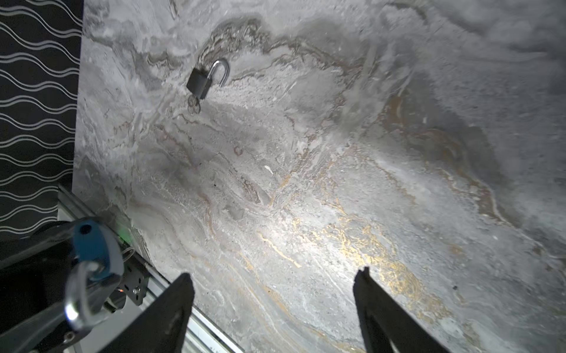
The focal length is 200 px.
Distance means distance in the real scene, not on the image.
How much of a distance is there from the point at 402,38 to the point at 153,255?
0.46 m

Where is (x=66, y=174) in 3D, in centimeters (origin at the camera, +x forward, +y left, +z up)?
(53.5, 55.9, -0.7)

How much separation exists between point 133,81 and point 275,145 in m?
0.30

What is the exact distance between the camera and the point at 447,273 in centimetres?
17.1

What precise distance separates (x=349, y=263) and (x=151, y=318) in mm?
191

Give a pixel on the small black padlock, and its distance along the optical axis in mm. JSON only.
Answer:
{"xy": [198, 81], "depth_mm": 271}

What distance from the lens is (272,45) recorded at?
0.759ft

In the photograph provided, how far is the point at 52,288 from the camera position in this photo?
0.518 feet

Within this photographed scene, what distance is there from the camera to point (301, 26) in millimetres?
215

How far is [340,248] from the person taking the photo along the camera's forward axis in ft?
0.69

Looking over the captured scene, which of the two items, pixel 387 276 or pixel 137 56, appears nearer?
pixel 387 276

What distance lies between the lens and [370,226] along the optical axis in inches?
7.71

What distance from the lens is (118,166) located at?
394mm

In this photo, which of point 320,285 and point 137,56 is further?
point 137,56

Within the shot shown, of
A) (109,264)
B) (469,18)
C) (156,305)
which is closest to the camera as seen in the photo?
(156,305)

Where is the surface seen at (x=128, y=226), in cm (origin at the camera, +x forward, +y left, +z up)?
(39.1, 28.5, -10.1)

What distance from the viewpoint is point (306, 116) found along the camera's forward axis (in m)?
0.22

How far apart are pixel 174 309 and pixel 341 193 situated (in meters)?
0.17
